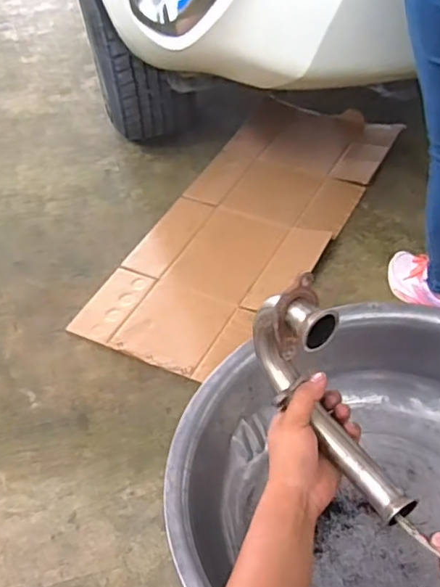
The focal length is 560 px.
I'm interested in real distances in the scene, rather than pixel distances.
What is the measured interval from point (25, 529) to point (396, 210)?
51.82 inches

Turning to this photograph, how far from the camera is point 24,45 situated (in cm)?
258.3

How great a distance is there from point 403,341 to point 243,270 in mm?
817

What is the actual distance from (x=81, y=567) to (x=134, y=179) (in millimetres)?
1236

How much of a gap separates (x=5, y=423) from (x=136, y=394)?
0.306 meters

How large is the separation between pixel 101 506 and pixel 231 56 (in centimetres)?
97.3

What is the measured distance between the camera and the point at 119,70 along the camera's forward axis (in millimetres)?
1633

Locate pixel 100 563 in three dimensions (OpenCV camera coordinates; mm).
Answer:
(-235, 532, 1029)

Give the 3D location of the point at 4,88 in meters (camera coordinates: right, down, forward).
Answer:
(-0.795, -0.722, 2.353)

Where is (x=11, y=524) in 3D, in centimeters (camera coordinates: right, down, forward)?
(-43.0, 48.3, 111.1)

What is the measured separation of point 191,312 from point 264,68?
57.1cm

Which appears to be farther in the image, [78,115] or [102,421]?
[78,115]

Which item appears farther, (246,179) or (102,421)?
(246,179)

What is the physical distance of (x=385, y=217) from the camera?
67.08 inches

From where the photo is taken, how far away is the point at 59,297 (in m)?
1.552

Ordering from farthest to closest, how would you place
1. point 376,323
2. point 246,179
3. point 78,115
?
point 78,115
point 246,179
point 376,323

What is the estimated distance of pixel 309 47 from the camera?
1.188 m

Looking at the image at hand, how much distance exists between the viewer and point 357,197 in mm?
1749

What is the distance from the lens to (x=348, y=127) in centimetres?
200.2

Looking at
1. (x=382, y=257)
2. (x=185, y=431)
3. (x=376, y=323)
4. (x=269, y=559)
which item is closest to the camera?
(x=269, y=559)

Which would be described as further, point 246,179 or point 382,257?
point 246,179

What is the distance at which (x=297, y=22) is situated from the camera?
1174 millimetres

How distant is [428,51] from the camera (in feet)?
3.236
